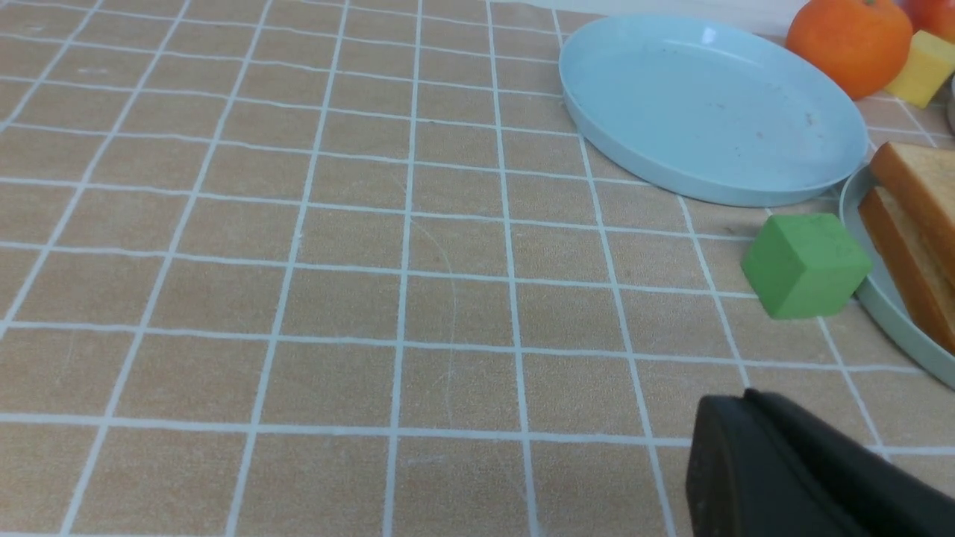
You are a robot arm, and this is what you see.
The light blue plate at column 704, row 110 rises 1.8 cm from the table.
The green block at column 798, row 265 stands 3.4 cm high.
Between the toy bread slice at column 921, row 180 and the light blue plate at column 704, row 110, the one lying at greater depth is the light blue plate.
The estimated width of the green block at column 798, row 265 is 4.7 cm.
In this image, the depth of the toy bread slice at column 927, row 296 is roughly 31.1 cm.
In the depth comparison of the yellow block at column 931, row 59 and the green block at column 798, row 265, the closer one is the green block.
